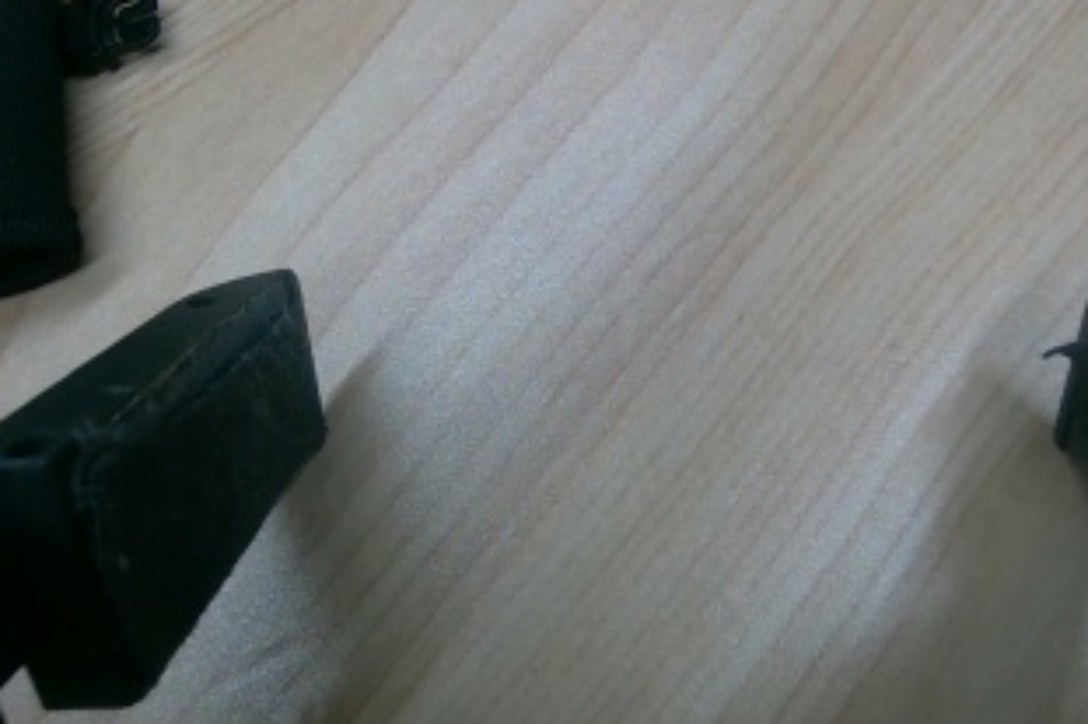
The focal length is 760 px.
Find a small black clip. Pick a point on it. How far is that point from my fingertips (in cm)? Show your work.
Where the fingertips would meet: pixel (704, 328), depth ≈ 11.2 cm
Small black clip: pixel (110, 22), depth ≈ 11.5 cm
Ahead = object depth − fingertip depth = 11.5 − 11.2 = 0.3 cm
Right of the fingertips ≈ -9.0 cm
Down from the fingertips ≈ -4.7 cm
Total distance = √(ahead² + right² + down²) = √(0.3² + (-9.0)² + (-4.7)²) = 10.2 cm
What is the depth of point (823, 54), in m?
0.118
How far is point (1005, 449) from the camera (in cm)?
9.5
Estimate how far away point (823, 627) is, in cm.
8.7
